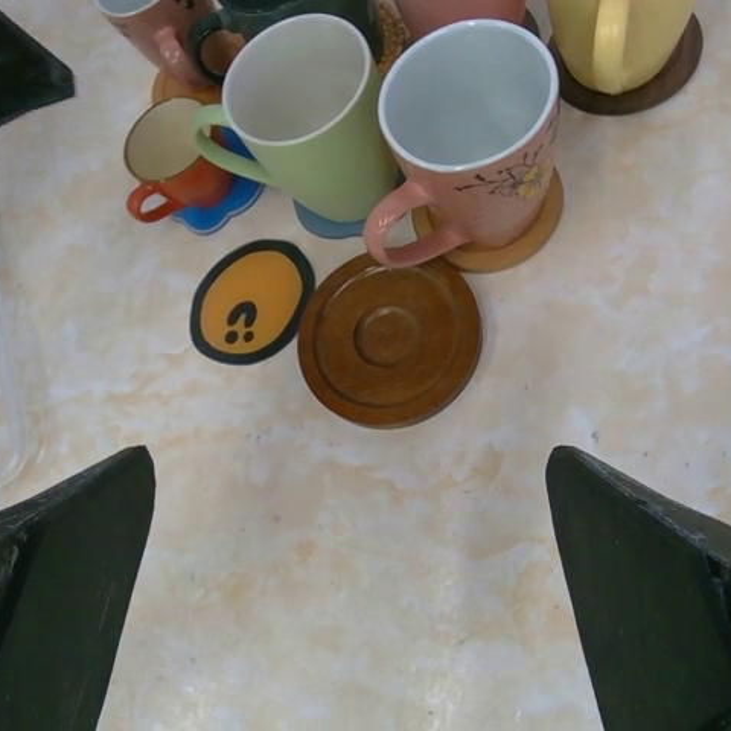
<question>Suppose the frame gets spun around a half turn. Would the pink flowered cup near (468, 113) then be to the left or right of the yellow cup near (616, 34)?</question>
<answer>Right.</answer>
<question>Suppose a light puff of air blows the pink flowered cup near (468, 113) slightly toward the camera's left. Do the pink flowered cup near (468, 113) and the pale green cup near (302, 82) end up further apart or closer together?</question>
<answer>Closer together.</answer>
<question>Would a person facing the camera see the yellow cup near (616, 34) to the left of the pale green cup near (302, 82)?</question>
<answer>Yes.</answer>
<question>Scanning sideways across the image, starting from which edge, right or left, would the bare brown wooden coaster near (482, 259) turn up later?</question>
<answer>Left.</answer>
